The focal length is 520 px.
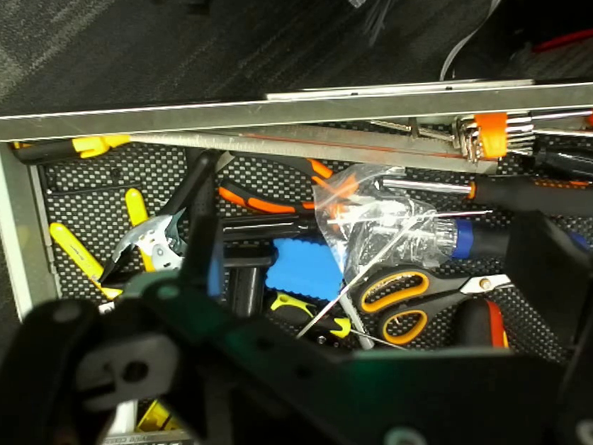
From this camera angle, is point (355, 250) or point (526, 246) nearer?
point (526, 246)

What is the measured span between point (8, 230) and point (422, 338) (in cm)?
40.3

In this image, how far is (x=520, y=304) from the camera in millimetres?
514

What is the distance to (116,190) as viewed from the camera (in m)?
0.473

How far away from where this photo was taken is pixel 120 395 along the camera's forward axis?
0.114 m

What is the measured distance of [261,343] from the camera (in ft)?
0.294

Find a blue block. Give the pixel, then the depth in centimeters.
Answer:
[303, 268], 47.3 centimeters

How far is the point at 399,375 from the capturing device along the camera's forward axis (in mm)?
89

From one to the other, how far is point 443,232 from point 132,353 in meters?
0.393

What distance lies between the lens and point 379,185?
0.463m

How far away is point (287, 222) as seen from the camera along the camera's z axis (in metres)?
0.470

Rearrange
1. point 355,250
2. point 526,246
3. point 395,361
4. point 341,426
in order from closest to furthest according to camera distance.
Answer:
point 341,426 → point 395,361 → point 526,246 → point 355,250

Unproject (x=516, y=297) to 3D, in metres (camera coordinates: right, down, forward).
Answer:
(0.216, 0.074, 0.512)

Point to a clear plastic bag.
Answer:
[375, 210]

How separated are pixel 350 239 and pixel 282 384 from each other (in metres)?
0.390

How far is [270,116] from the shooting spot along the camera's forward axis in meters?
0.390

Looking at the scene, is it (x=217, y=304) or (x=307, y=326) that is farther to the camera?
(x=307, y=326)

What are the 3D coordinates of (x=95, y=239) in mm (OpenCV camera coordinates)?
(-189, 16, 487)
